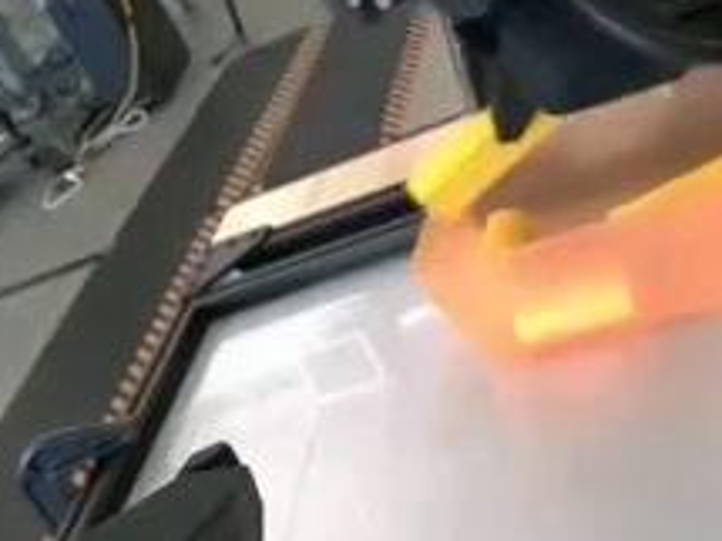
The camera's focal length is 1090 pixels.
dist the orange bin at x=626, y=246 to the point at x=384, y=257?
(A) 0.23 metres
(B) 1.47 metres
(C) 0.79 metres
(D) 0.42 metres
(A)
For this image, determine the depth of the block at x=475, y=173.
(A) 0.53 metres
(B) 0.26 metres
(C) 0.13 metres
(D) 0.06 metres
(A)
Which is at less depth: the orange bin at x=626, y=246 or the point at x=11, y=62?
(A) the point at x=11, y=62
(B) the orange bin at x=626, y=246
(B)
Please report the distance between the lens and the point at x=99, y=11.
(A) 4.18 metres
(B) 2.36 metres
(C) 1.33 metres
(A)
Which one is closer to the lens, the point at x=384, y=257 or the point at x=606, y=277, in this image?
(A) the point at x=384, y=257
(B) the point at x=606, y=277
(B)
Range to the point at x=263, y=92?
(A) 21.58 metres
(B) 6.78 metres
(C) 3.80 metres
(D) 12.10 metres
(C)
